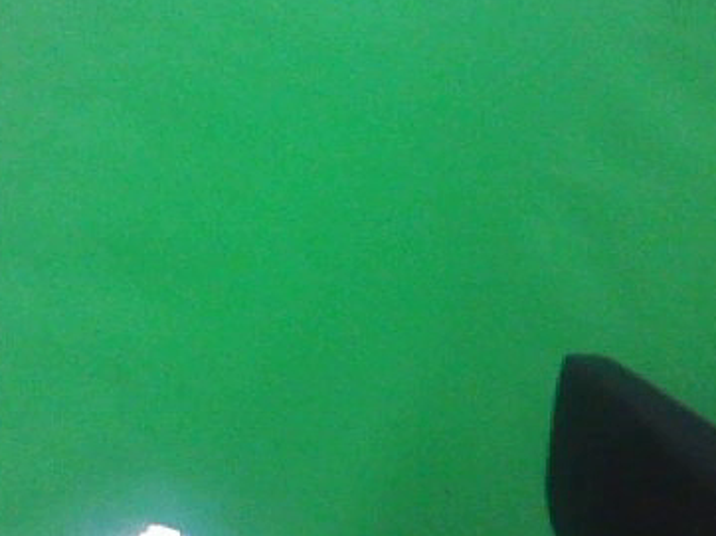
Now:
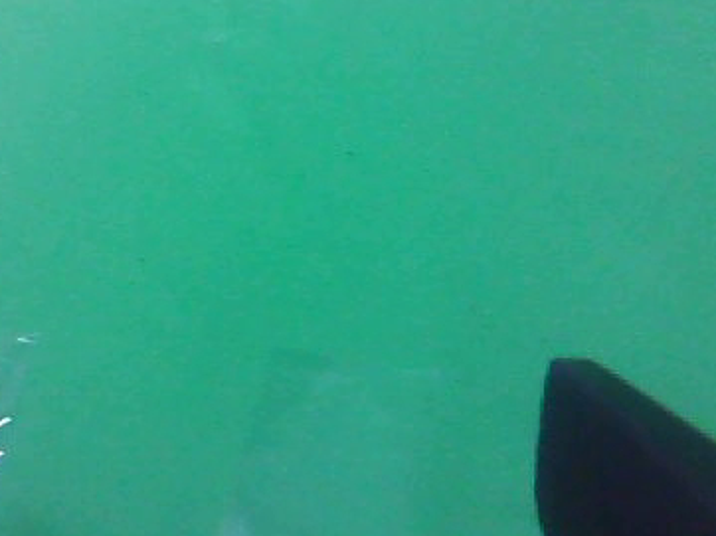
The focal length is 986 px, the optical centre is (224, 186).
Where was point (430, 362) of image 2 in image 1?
out of view
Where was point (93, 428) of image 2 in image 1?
out of view
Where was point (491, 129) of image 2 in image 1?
out of view
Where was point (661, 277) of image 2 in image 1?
out of view
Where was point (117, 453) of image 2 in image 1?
out of view
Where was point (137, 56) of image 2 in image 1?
[457, 190]
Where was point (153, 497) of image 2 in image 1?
out of view
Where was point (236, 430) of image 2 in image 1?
out of view
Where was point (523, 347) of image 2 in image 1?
out of view
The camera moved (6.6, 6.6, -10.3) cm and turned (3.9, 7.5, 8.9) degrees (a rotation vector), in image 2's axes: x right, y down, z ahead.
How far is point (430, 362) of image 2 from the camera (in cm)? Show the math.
Match in image 1: out of view, so can't triangulate
Estimated depth ≈ 33.8 cm
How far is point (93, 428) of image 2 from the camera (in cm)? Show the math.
Match in image 1: out of view, so can't triangulate
Estimated depth ≈ 33.9 cm
